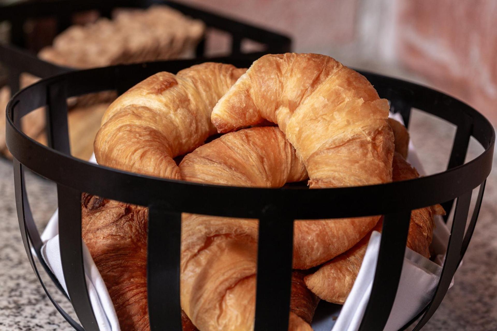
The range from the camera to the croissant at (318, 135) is 54 cm.
